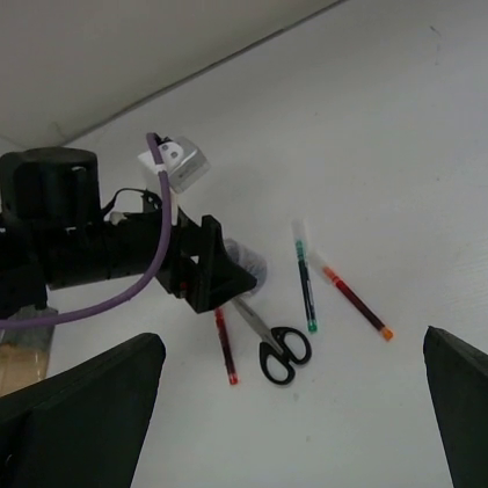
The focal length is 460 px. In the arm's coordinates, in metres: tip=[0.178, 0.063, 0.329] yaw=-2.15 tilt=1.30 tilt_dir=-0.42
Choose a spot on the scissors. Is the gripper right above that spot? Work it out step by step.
Scissors: pixel (274, 347)
Where the gripper would land: (477, 418)
Error right in the image ~ -0.209 m
Error up in the image ~ 0.089 m
Image right, in the arm's axes = (cos(yaw), sin(yaw)) = (cos(-2.15), sin(-2.15)) = (-0.547, -0.837)
Image up, in the arm's axes = (-sin(yaw), cos(yaw)) = (0.837, -0.547)
Move = error right * image right + error up * image up = -0.209 * (-0.547, -0.837) + 0.089 * (0.837, -0.547) = (0.189, 0.126) m
New position = tip + move = (0.178, 0.063) + (0.189, 0.126) = (0.367, 0.189) m
Distance to move = sqrt(0.189**2 + 0.126**2) = 0.227 m
Lined up (within 0.02 m)? 0.227 >= 0.02, so no
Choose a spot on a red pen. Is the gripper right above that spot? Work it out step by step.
Red pen: pixel (225, 335)
Where the gripper would land: (477, 418)
Error right in the image ~ -0.281 m
Error up in the image ~ 0.114 m
Image right, in the arm's axes = (cos(yaw), sin(yaw)) = (cos(-2.15), sin(-2.15)) = (-0.547, -0.837)
Image up, in the arm's axes = (-sin(yaw), cos(yaw)) = (0.837, -0.547)
Move = error right * image right + error up * image up = -0.281 * (-0.547, -0.837) + 0.114 * (0.837, -0.547) = (0.249, 0.173) m
New position = tip + move = (0.178, 0.063) + (0.249, 0.173) = (0.427, 0.236) m
Distance to move = sqrt(0.249**2 + 0.173**2) = 0.303 m
Lined up (within 0.02 m)? 0.303 >= 0.02, so no
